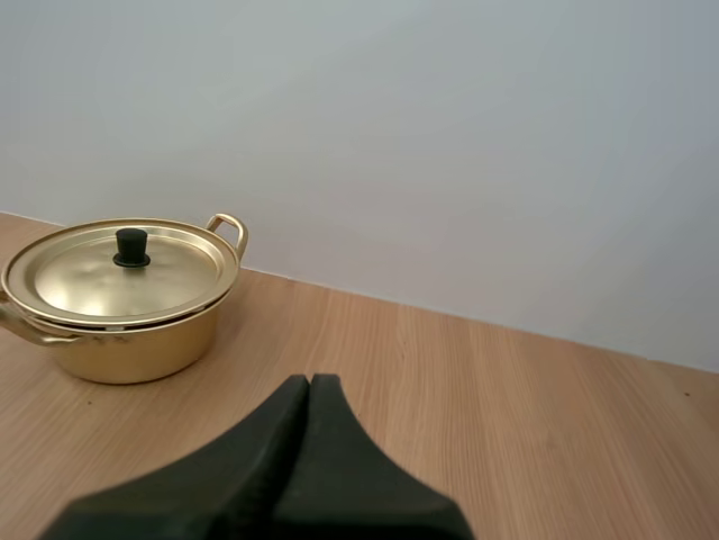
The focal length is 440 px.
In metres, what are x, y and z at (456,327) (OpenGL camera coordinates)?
(0.108, -0.061, -0.499)

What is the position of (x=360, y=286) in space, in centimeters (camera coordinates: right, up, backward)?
(-0.3, -1.4, -51.7)

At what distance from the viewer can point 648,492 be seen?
344mm

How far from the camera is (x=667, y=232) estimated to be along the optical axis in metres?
0.44

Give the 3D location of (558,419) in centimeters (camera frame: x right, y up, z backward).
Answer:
(18.1, -13.3, -39.8)

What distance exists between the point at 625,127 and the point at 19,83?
1.983 feet

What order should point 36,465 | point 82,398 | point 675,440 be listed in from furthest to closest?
point 675,440 → point 82,398 → point 36,465

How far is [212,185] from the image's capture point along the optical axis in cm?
47.9

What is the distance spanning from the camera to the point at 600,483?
0.34 m

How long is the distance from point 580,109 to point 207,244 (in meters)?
0.36

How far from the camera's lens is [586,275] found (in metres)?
0.47

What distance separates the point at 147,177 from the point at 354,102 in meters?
0.25

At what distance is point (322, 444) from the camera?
0.256ft

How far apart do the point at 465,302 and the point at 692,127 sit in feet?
0.89

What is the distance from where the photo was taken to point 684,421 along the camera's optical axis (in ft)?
1.40

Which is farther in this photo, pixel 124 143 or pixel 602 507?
pixel 124 143

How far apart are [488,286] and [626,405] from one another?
0.18 meters

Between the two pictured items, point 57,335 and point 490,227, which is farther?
point 490,227

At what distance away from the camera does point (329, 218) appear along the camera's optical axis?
481mm

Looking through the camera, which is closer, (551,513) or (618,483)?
(551,513)

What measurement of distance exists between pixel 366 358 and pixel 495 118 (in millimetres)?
259

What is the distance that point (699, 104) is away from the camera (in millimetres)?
382

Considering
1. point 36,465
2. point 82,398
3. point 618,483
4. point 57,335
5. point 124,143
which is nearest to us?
point 36,465
